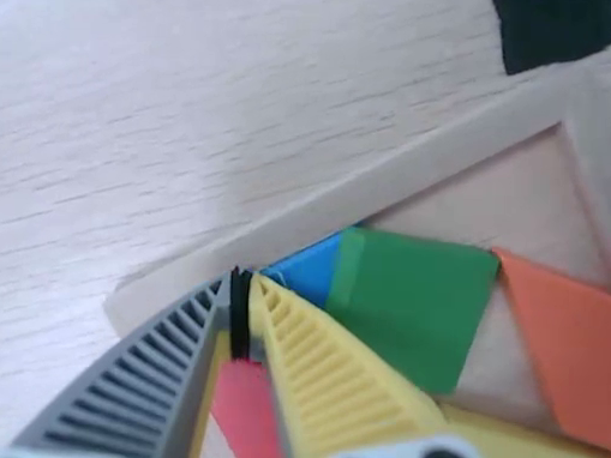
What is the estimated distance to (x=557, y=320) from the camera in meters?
0.133

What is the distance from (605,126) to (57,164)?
0.126 metres

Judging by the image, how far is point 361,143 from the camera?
12.5cm

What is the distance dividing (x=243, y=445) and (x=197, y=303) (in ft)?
0.159

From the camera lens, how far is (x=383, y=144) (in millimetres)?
126

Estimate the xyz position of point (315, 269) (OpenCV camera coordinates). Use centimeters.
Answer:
(0.2, 0.9, 12.9)

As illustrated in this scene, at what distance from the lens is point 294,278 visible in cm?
13.0

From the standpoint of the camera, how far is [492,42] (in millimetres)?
122

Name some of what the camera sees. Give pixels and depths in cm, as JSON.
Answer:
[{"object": "orange parallelogram", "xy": [580, 356], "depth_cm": 13.6}, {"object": "square wooden tray", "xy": [377, 184], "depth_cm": 12.7}]

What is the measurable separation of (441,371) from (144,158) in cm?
8.7

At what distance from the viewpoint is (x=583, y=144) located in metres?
0.129

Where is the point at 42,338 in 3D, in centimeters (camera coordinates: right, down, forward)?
(-6.5, 2.7, 13.4)

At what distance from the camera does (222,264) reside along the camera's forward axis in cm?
13.0

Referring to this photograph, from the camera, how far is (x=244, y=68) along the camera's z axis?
4.71 inches

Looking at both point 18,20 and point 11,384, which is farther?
point 11,384

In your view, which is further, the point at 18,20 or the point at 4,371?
the point at 4,371

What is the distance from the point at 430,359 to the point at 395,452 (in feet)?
0.196
